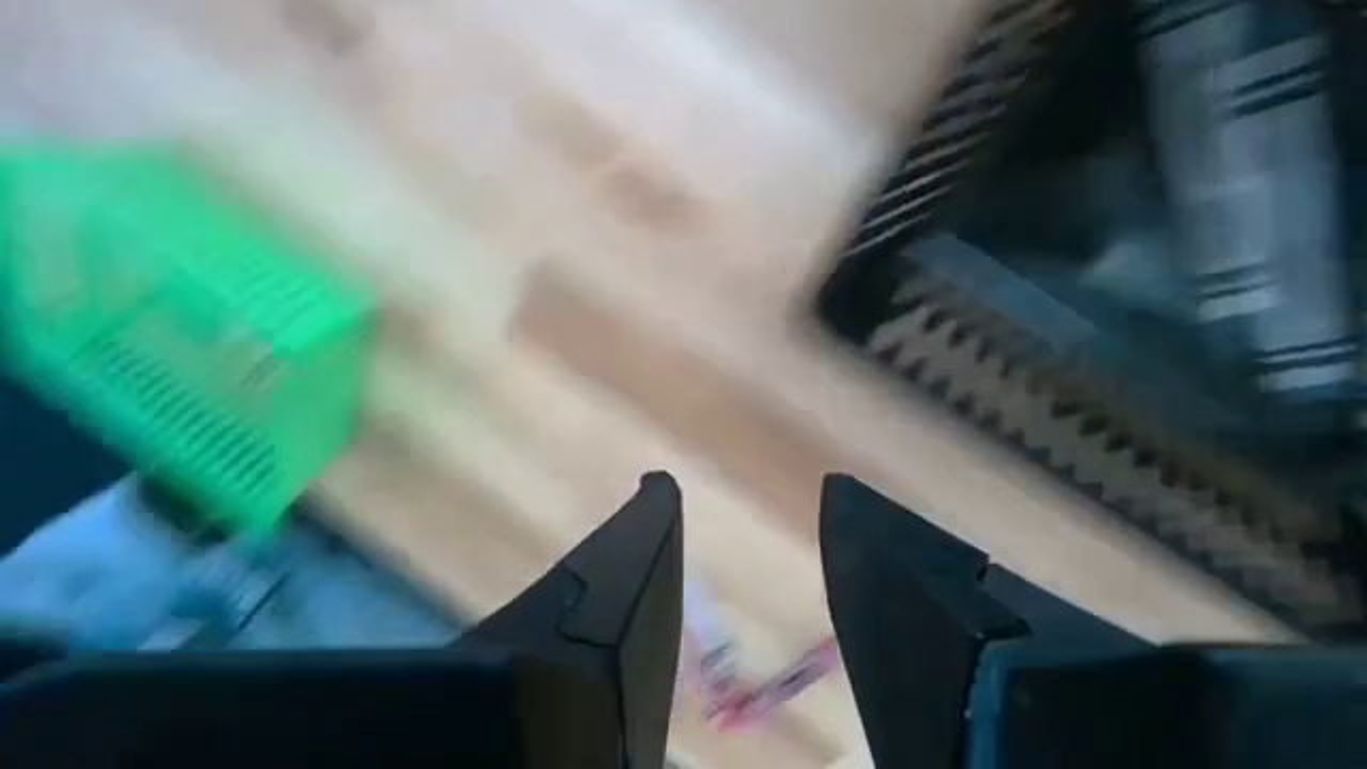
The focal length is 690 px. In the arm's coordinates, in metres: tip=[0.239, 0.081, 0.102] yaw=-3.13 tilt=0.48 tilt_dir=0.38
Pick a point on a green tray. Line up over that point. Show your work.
Green tray: pixel (169, 321)
Spot straight below the gripper: (899, 287)
Error right in the image ≈ -0.338 m
Error up in the image ≈ -0.072 m
Image right, in the arm's axes = (cos(yaw), sin(yaw)) = (cos(-3.13), sin(-3.13)) = (-1.000, -0.012)
Image up, in the arm's axes = (-sin(yaw), cos(yaw)) = (0.012, -1.000)
Move = error right × image right + error up × image up = -0.338 × (-1.000, -0.012) + (-0.072) × (0.012, -1.000) = (0.337, 0.076) m
New position = tip + move = (0.239, 0.081) + (0.337, 0.076) = (0.576, 0.157) m
Distance to move = √(0.337² + 0.076²) = 0.345 m
Lined up already (within 0.02 m)? 0.345 ≥ 0.02, so no
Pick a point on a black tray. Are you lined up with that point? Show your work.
Black tray: pixel (1069, 364)
Spot straight below the gripper: (899, 287)
Error right in the image ≈ 0.046 m
Error up in the image ≈ -0.017 m
Image right, in the arm's axes = (cos(yaw), sin(yaw)) = (cos(-3.13), sin(-3.13)) = (-1.000, -0.012)
Image up, in the arm's axes = (-sin(yaw), cos(yaw)) = (0.012, -1.000)
Move = error right × image right + error up × image up = 0.046 × (-1.000, -0.012) + (-0.017) × (0.012, -1.000) = (-0.046, 0.016) m
New position = tip + move = (0.239, 0.081) + (-0.046, 0.016) = (0.193, 0.097) m
Distance to move = √((-0.046)² + 0.016²) = 0.049 m
Lined up (within 0.02 m)? 0.049 ≥ 0.02, so no
